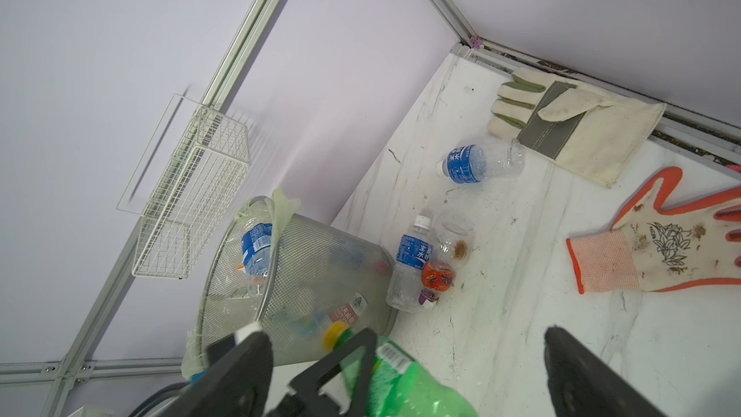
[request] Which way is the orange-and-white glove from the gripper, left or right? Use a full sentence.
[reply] With respect to the fingers, the orange-and-white glove is located on the right.
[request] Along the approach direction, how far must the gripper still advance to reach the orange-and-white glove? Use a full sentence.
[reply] The gripper's remaining advance to be level with the orange-and-white glove is 19 cm.
